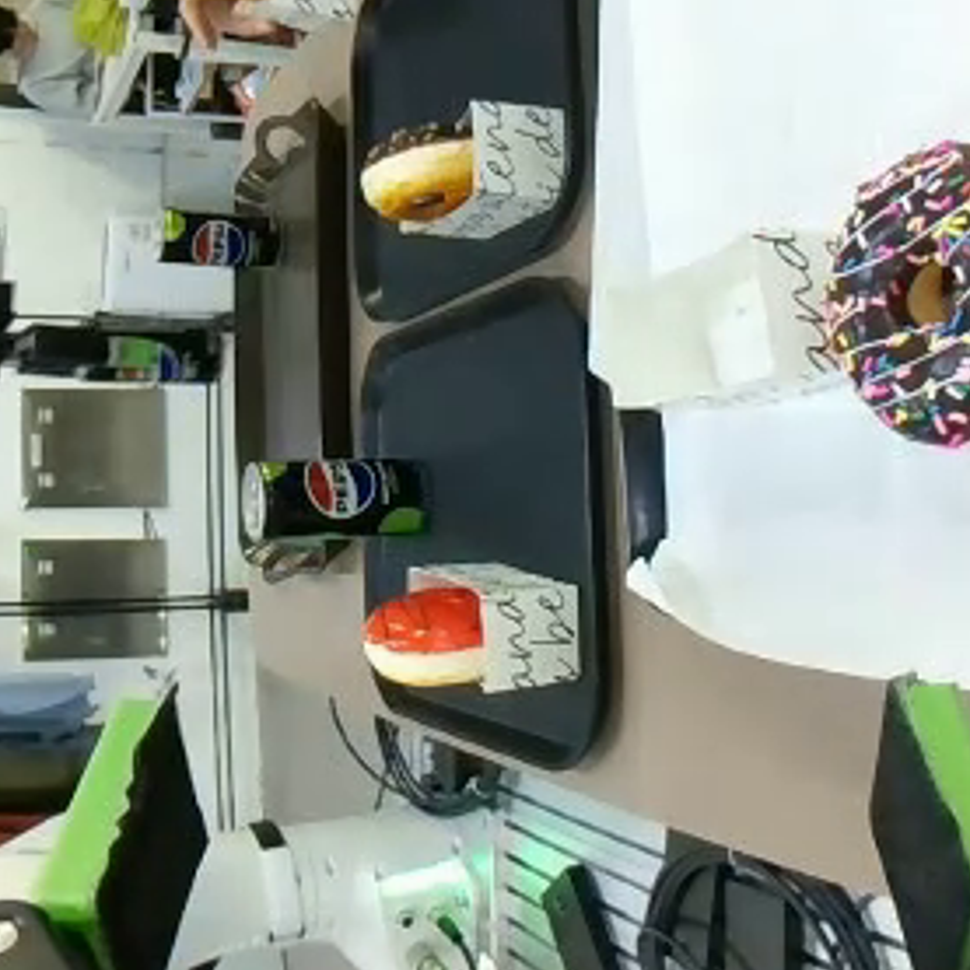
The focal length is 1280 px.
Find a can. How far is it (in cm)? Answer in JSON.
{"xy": [320, 499], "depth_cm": 73.2}
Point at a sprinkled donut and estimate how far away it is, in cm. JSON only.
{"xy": [940, 288], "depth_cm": 35.2}
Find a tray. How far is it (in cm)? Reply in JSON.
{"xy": [481, 393], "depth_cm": 70.2}
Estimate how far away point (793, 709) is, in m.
0.47
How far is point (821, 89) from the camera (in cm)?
44.4
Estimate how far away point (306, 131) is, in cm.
98.0
